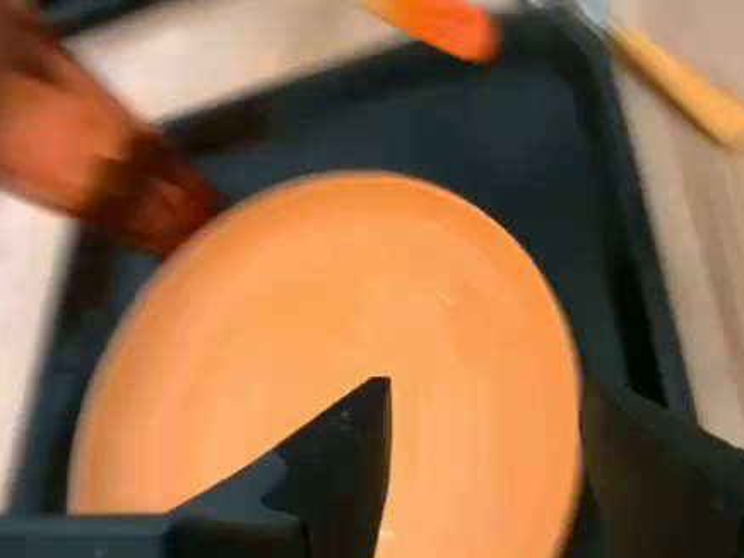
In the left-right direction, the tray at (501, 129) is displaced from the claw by 2.3 centimetres to the right.
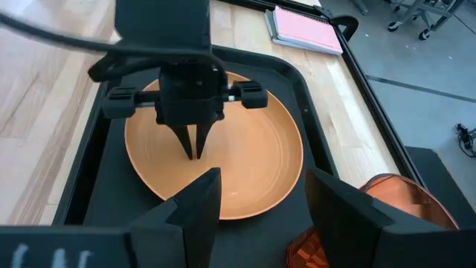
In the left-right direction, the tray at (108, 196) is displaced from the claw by 16.3 centimetres to the left.
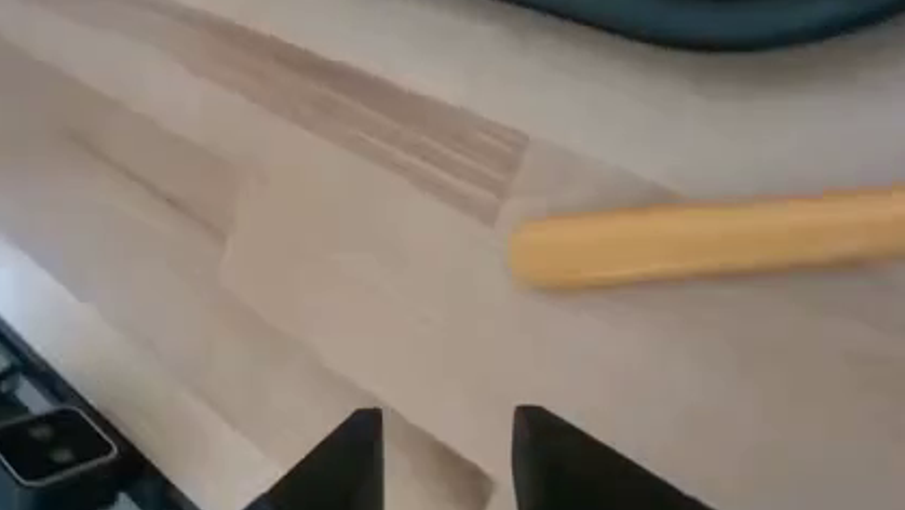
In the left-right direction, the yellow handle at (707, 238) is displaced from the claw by 6.5 centimetres to the right.
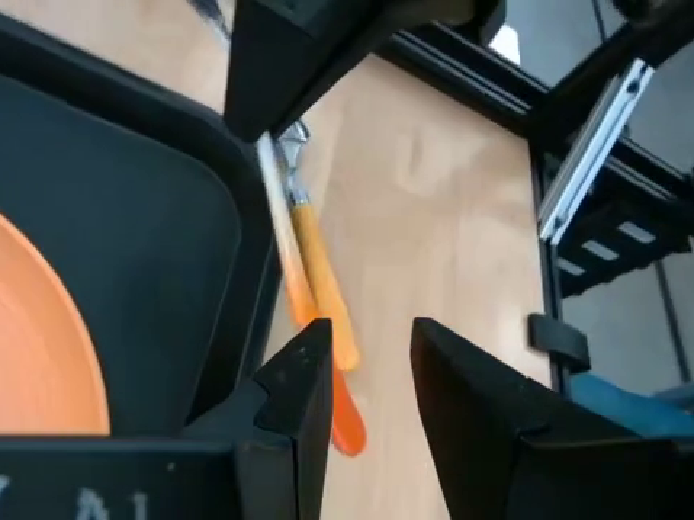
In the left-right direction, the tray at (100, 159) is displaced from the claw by 12.2 centimetres to the left.
